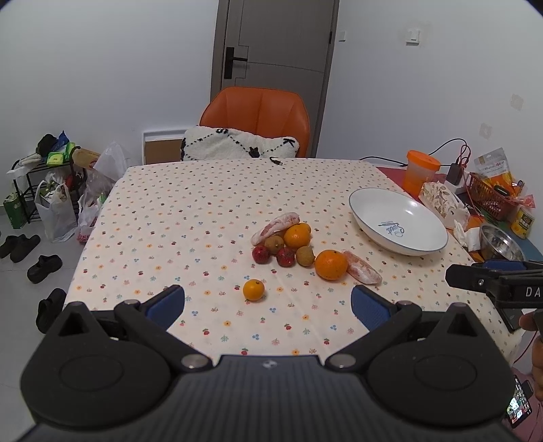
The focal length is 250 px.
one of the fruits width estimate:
40 millimeters.
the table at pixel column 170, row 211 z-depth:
423 millimeters.
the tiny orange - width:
27 millimeters.
